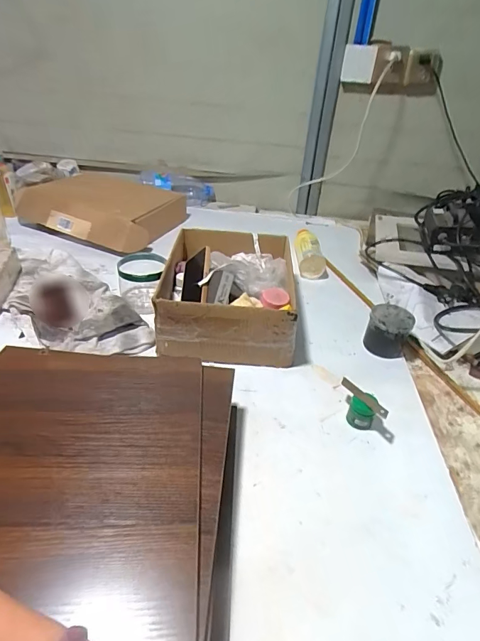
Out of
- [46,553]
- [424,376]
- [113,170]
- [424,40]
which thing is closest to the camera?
[46,553]

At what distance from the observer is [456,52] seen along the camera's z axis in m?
1.051

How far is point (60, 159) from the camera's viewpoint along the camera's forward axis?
1608 mm

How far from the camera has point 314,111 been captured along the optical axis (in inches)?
44.61

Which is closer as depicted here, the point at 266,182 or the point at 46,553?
the point at 46,553

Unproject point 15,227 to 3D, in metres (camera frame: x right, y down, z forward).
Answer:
(-0.688, -0.284, 1.237)

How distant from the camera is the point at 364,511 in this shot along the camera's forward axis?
20.34 inches

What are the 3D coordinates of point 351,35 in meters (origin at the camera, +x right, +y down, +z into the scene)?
(0.291, -0.741, 1.047)

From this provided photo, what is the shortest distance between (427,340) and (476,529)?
1.260ft

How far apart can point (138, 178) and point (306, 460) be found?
48.69 inches

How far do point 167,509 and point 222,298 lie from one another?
1.304 feet

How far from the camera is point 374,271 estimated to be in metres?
1.054

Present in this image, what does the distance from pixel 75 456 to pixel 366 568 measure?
0.347m

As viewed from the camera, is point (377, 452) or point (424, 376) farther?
point (424, 376)

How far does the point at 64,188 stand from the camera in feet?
4.022

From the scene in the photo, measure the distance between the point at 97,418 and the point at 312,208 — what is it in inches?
42.63

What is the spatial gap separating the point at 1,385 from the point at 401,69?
1.201 metres

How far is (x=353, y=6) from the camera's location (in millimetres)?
990

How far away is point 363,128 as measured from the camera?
113.5 centimetres

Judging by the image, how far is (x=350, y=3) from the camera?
98.0cm

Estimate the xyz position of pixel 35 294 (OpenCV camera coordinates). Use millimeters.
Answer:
(-402, -51, 790)

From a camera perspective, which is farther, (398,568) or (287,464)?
(287,464)

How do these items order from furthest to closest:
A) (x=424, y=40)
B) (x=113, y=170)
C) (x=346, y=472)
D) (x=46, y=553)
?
(x=113, y=170)
(x=424, y=40)
(x=346, y=472)
(x=46, y=553)
